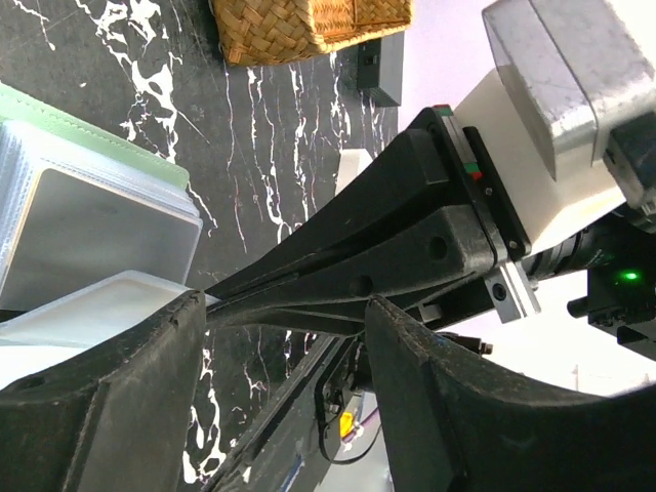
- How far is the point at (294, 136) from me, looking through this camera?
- About 360 millimeters.
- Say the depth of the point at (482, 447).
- About 60 millimeters.
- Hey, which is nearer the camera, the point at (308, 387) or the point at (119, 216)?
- The point at (119, 216).
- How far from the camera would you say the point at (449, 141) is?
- About 152 millimeters.
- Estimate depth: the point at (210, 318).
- About 184 millimeters.
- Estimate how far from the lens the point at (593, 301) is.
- About 236 millimeters.
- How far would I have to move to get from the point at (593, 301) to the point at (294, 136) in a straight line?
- About 236 millimeters.
